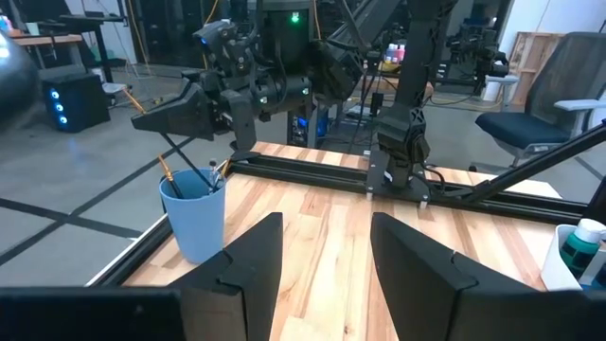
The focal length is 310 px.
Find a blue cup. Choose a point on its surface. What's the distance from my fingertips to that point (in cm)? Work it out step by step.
Where the fingertips would meet: pixel (333, 227), depth ≈ 11.0 cm
Blue cup: pixel (196, 211), depth ≈ 38.9 cm
Ahead = object depth - fingertip depth = 38.9 - 11.0 = 27.9 cm
Right of the fingertips ≈ -14.8 cm
Down from the fingertips ≈ 2.9 cm
Total distance = √(ahead² + right² + down²) = √(27.9² + (-14.8)² + 2.9²) = 31.7 cm
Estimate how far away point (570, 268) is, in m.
0.421
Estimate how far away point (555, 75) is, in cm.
200.4
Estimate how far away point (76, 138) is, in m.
2.852
